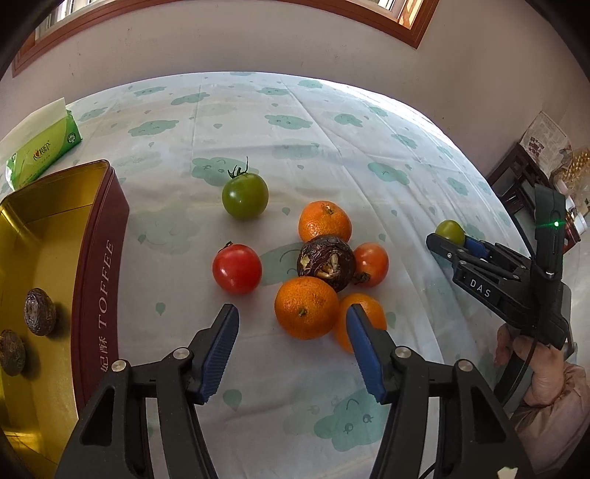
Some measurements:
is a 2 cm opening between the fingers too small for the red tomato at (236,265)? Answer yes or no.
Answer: Yes
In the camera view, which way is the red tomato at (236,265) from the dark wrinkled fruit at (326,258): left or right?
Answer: left
